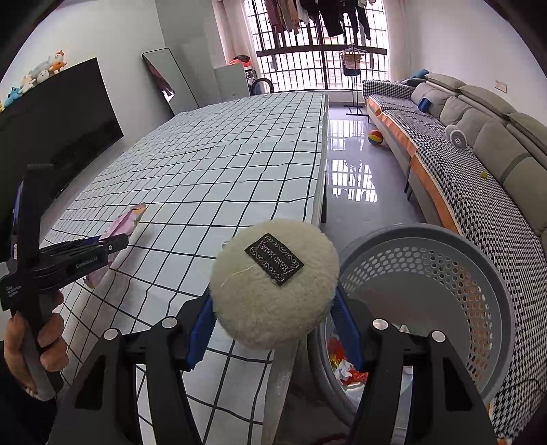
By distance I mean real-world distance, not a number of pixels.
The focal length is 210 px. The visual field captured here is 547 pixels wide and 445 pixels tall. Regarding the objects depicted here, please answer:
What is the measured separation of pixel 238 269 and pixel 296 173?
238 mm

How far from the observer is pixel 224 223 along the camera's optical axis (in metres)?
0.26

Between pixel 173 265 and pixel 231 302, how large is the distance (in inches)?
6.42

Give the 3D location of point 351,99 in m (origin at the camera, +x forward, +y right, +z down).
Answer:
(2.908, 1.314, -2.308)

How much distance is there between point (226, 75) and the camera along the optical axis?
5.737ft

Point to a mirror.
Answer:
(168, 81)

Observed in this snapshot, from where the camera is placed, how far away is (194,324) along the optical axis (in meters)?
0.07

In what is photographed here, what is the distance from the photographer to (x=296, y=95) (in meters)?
0.75

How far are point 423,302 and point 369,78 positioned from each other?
399.3cm

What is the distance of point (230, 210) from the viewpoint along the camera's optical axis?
0.27 meters

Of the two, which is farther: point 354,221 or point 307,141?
point 354,221

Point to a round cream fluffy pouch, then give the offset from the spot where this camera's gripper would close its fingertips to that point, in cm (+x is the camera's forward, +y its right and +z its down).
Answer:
(269,287), offset (-4.0, -0.3, -1.3)

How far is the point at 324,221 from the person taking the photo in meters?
1.26

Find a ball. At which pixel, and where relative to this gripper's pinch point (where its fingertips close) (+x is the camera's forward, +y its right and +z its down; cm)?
(375, 136), offset (169.4, 103.2, -103.5)

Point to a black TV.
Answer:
[57,136]

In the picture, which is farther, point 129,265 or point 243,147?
point 243,147

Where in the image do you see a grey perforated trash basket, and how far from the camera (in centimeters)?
[444,274], 23.7 centimeters

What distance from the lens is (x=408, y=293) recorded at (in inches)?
11.71

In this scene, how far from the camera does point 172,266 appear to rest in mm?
219

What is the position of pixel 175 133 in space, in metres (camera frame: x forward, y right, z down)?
(0.630, -0.353, -0.357)

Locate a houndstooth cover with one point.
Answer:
(479, 178)

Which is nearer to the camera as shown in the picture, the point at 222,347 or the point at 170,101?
the point at 222,347

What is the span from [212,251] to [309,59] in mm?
3974
